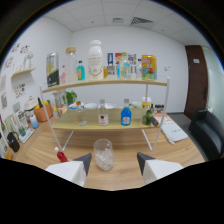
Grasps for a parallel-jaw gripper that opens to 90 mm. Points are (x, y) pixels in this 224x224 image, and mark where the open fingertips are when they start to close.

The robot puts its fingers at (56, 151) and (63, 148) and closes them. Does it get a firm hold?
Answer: No

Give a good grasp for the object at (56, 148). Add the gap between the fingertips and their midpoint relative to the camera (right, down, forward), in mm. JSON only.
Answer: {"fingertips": [[55, 155], [62, 151]], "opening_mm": 41, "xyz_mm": [-229, 177, 295]}

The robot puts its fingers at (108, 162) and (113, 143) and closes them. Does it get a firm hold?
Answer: No

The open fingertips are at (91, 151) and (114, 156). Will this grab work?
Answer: Yes

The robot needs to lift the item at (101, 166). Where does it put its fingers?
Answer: [[91, 152], [115, 149]]

